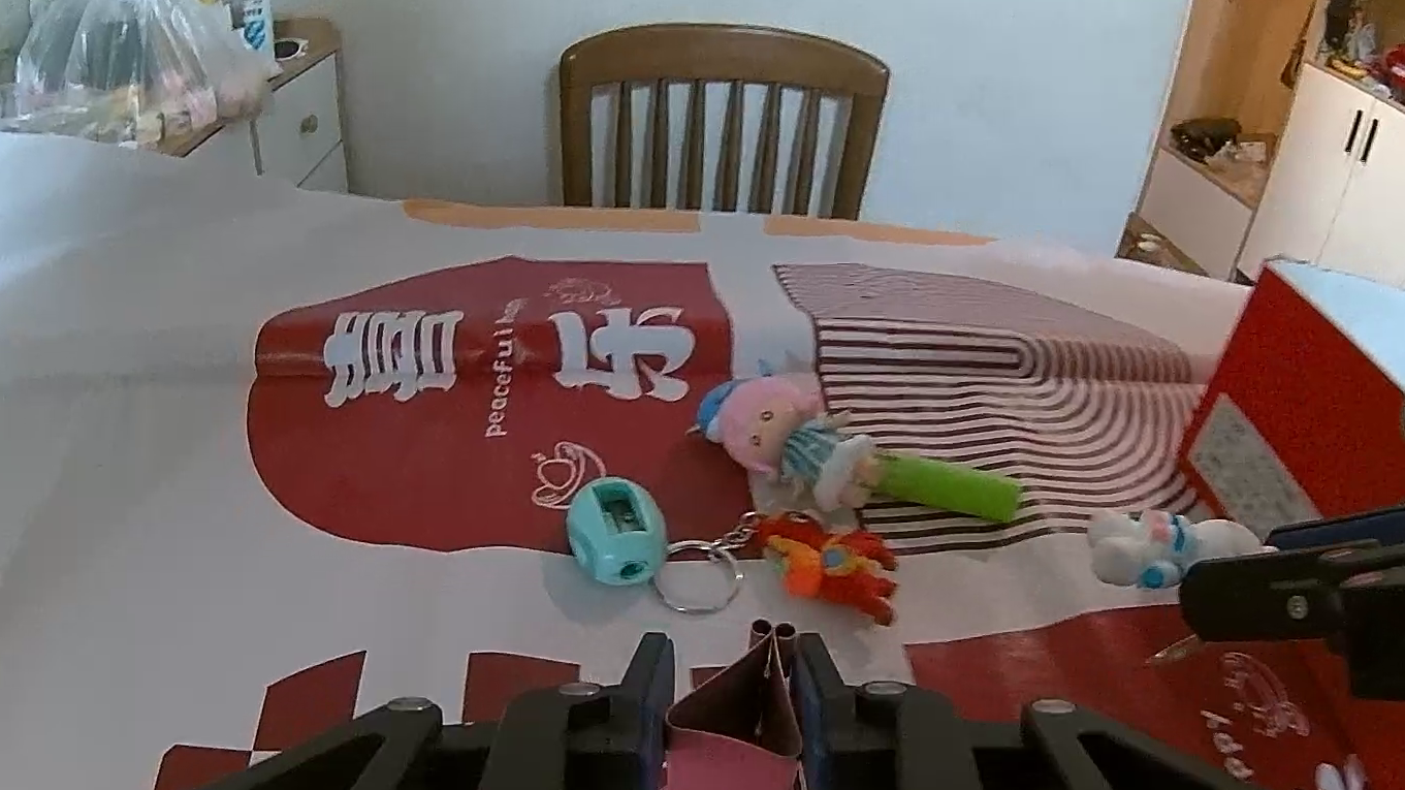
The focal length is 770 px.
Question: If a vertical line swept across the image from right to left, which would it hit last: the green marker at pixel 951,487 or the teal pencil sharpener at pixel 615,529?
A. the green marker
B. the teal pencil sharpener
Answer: B. the teal pencil sharpener

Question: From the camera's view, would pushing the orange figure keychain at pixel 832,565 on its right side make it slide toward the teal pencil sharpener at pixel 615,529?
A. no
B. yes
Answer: B. yes

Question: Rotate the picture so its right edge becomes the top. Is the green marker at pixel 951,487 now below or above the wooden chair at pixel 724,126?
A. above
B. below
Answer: A. above

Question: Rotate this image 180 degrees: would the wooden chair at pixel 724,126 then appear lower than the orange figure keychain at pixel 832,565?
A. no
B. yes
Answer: B. yes

